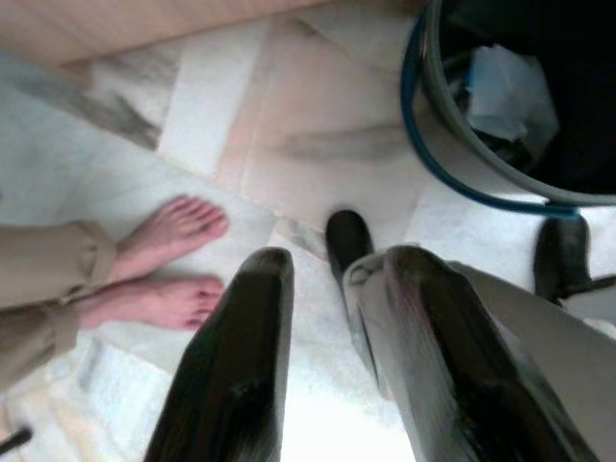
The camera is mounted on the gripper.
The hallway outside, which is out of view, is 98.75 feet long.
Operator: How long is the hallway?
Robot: 98.75 feet.
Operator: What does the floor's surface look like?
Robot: The floor is pale and marbled, with grey and pinkish-beige patches.
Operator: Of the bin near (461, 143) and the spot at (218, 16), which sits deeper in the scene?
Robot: The spot at (218, 16)
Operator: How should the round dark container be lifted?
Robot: Hold it by the rim and keep it upright.
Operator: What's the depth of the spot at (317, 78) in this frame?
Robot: 24.0 in
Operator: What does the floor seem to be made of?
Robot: Marble or stone tiles.
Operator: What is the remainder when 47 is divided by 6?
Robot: The remainder is 5, because 6 times 7 is 42.
